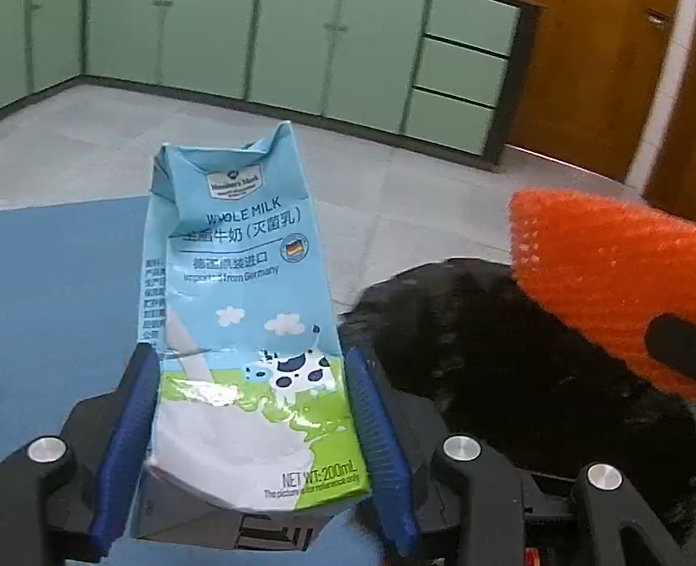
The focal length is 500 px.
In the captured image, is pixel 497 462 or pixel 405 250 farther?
pixel 405 250

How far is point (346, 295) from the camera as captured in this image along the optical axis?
1.23 metres

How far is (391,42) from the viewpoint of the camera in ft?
5.99

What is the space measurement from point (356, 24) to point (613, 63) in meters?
1.40

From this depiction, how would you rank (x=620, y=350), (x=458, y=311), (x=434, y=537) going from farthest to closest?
(x=458, y=311) → (x=620, y=350) → (x=434, y=537)

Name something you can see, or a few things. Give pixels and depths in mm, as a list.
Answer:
- blue milk carton [241, 331]: 125 mm
- blue tabletop [10, 273]: 330 mm

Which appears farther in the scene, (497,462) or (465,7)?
(465,7)

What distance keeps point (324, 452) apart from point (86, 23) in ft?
8.35

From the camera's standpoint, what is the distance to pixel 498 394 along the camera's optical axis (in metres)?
0.48

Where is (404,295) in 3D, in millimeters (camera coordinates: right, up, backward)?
(44, -10, -387)

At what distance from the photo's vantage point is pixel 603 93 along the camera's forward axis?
2228 mm

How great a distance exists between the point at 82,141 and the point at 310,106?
0.97 meters

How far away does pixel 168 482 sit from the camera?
0.09 meters

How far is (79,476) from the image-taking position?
0.07 metres

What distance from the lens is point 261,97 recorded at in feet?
6.72

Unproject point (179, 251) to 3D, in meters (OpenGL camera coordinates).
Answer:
(-0.047, 0.008, -0.134)

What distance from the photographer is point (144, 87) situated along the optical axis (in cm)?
210.0

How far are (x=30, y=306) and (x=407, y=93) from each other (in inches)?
73.84
